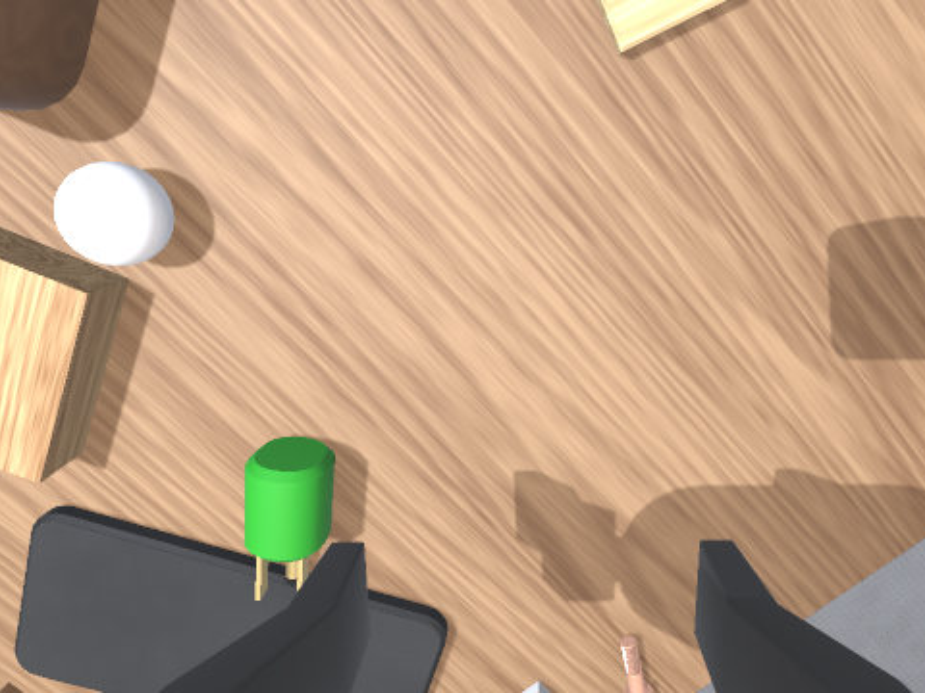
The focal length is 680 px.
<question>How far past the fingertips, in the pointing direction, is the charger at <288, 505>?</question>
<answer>5 centimeters.</answer>
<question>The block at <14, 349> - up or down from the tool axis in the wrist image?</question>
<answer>Up.</answer>
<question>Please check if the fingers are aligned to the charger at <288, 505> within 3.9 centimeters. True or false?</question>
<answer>False.</answer>
